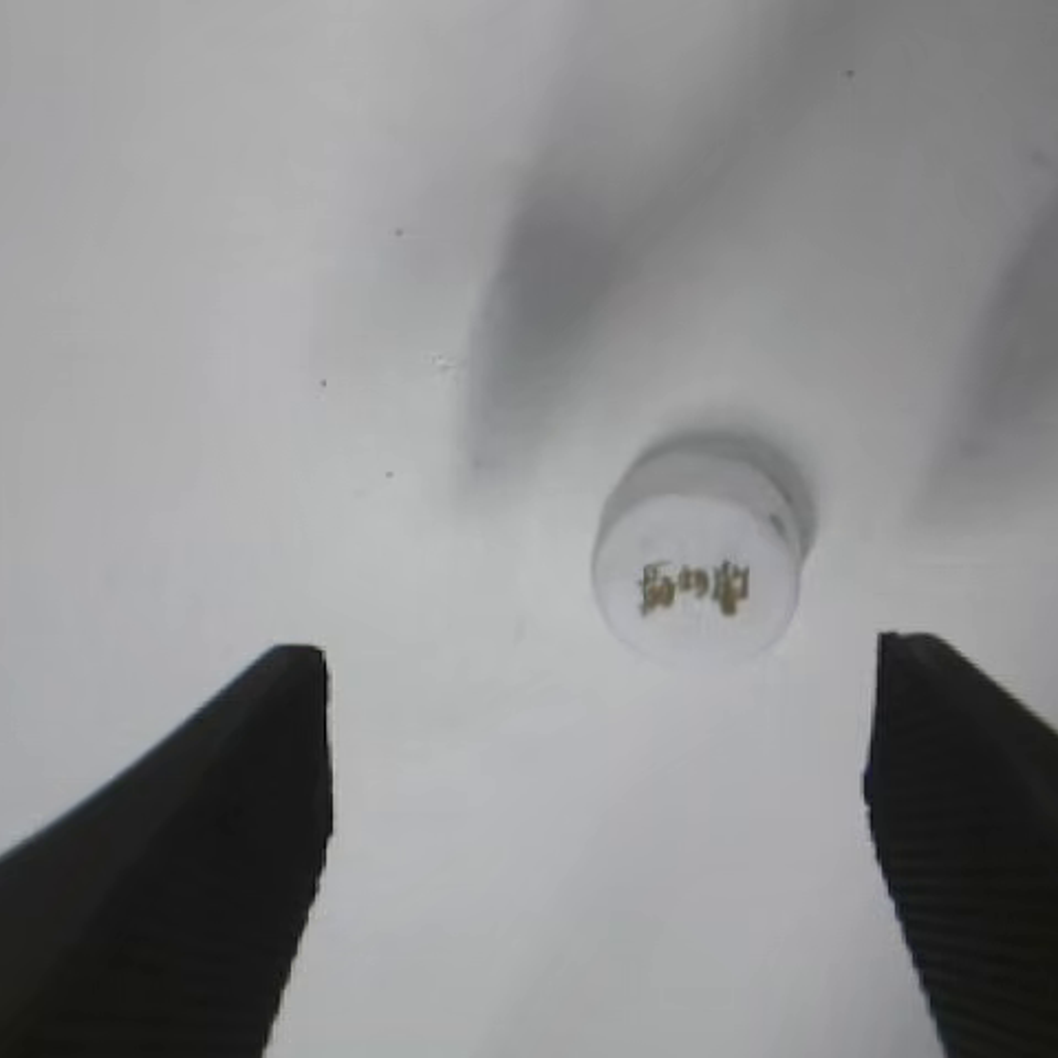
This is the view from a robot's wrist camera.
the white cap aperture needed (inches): 1
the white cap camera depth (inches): 6
